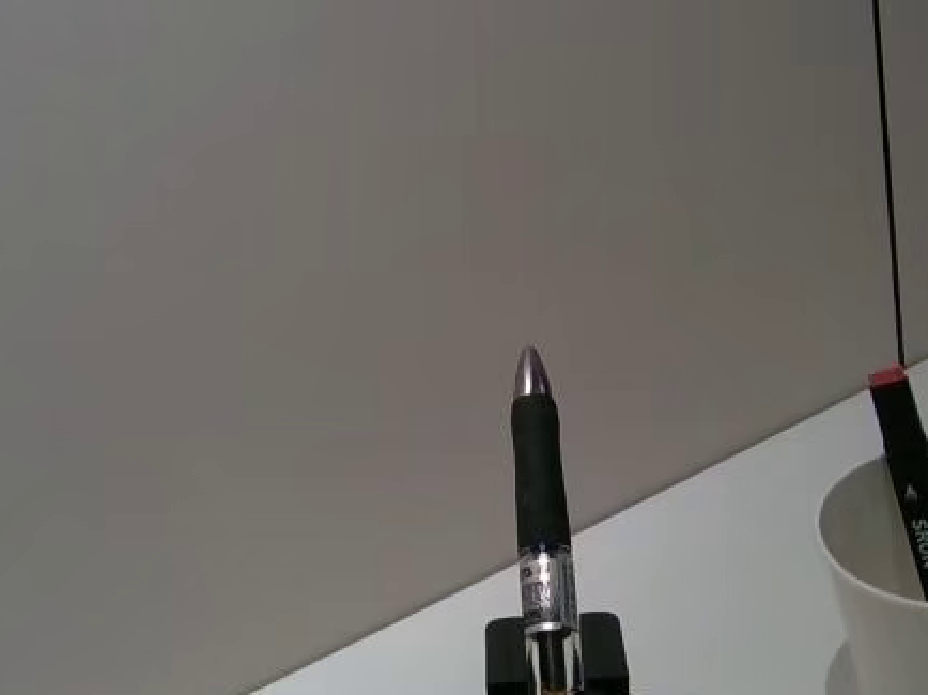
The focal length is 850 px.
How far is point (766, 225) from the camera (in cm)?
48.5
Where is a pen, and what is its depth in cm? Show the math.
Position in the image: (542, 497)
Endpoints: (519, 579), (572, 575)
Size in the image = sqrt((572 - 519)**2 + (579 - 575)**2) = 53 px
Physical size ~ 1.1 cm
Distance = focal length * physical size / size in the image = 850 * 1.1 / 53 = 17.6 cm
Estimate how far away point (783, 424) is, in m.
0.538
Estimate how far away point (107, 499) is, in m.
0.402
